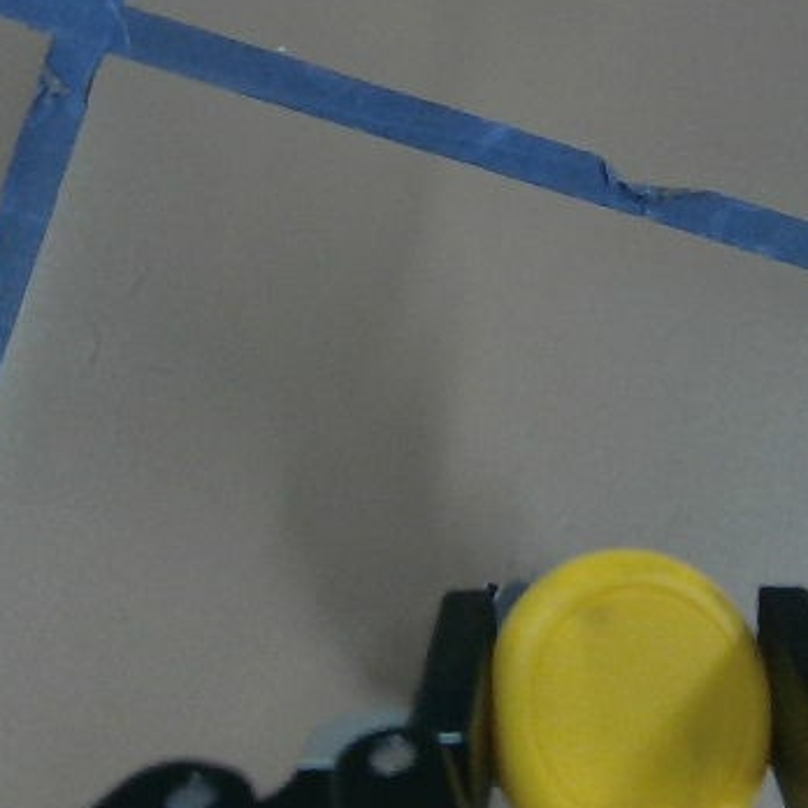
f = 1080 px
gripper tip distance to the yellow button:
0.4 inches
